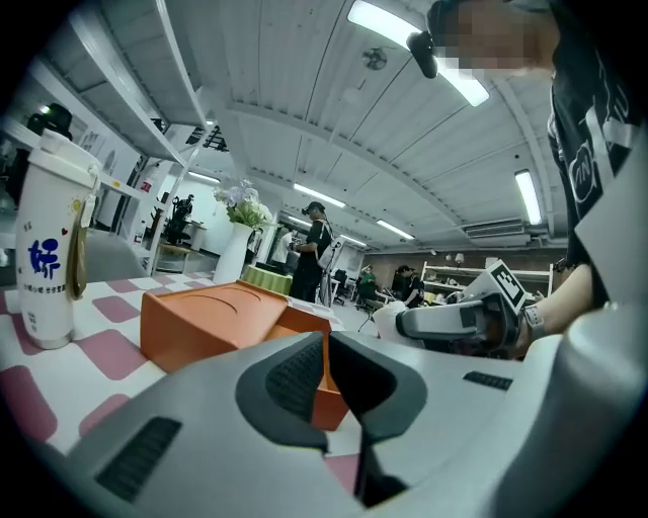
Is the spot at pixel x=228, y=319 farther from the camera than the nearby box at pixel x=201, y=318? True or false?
True.
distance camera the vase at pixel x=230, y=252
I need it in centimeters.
49.7 centimeters.
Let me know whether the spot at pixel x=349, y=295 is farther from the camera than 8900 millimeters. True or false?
False.
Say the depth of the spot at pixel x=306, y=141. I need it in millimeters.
2232 millimeters.
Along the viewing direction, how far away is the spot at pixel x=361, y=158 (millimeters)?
2038 millimeters.
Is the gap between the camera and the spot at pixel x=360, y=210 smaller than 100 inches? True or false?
False.
